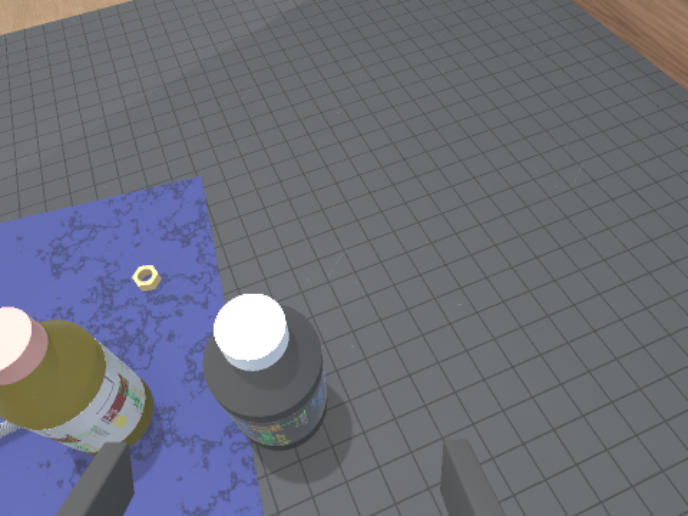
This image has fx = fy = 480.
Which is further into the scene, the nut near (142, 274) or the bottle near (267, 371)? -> The nut.
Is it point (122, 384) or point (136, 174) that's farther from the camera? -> Point (136, 174).
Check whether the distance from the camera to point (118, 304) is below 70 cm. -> Yes.
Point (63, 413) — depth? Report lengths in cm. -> Approximately 21.3 cm.
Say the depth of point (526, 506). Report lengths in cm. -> Approximately 26.7 cm.
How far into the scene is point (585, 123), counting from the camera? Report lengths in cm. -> Approximately 42.2 cm.
